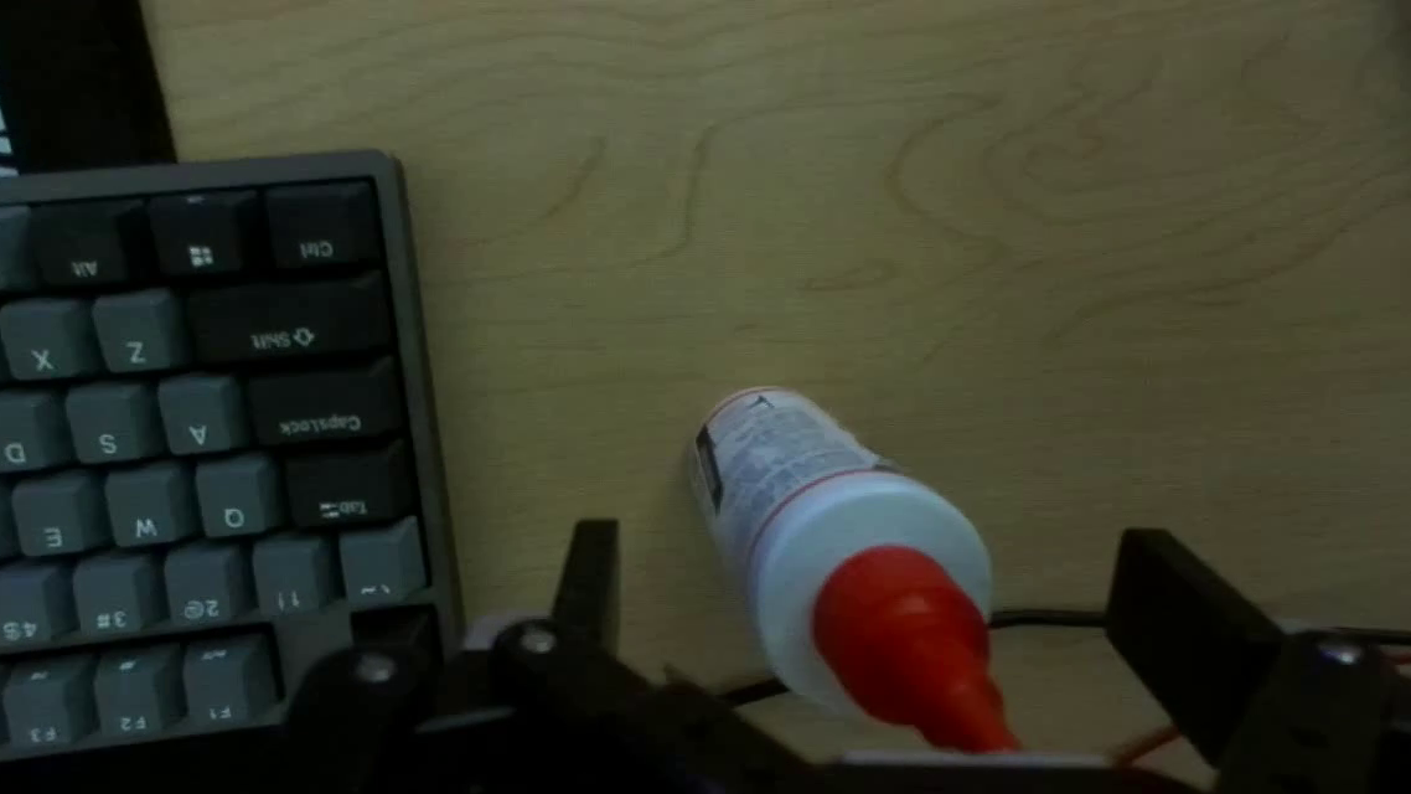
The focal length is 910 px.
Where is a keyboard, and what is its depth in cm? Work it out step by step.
Pixel: (174, 436)
Edge pixels: (146, 168), (189, 735)
Size in pixels = √((189 − 146)² + (735 − 168)²) = 569 px
Physical size ≈ 13.3 cm
Distance from the camera = focal length × physical size ÷ size in pixels = 910 × 13.3 ÷ 569 = 21.3 cm
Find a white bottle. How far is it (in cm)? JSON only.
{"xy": [786, 479], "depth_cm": 17.2}
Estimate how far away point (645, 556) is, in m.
0.259
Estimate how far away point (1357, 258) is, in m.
0.262
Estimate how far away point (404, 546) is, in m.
0.215
